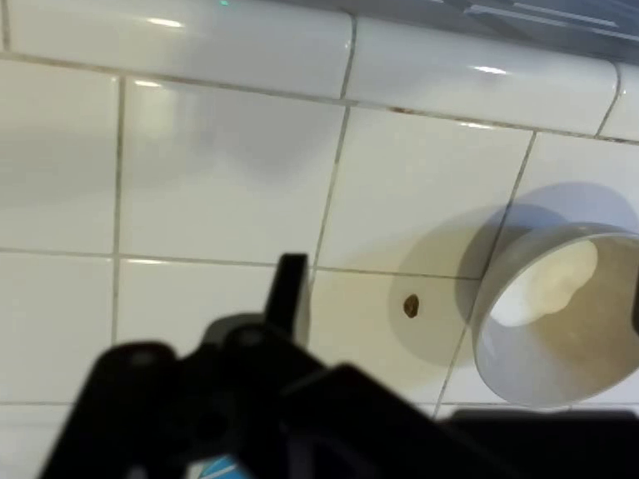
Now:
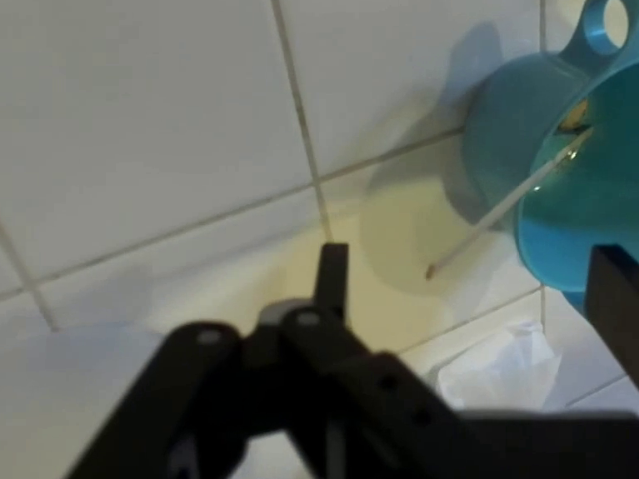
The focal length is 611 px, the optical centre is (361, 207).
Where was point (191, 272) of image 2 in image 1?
[10, 426]
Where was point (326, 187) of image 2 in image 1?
hidden
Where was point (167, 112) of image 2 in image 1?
[28, 344]
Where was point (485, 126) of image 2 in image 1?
hidden
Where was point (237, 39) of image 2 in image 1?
[85, 323]
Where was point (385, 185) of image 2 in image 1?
hidden
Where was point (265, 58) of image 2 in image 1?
[99, 335]
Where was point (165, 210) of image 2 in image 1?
[7, 390]
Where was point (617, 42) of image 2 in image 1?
hidden
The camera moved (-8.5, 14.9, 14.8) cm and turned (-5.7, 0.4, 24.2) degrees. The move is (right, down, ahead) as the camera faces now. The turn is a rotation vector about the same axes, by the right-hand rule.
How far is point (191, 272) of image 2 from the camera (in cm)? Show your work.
Match in image 1: (10, 426)
Lens distortion: small
Corrected for the turn = (10, 426) rotated by (5.7, -0.4, -24.2) degrees = (123, 481)
Shift in y = 481 - 272 = 209 px
Pixels from centre = 481 - 207 = 274 px
Depth = (focal length * move down - pixels from centre * move ahead) / shift = (611 * 14.9 - 274 * 14.8) / 209 = (9103.9 - 4055.2) / 209 = 5048.7 / 209 = 24.2 cm
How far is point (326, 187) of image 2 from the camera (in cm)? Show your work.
Match in image 1: hidden, so can't triangulate
Depth ~ 25.0 cm
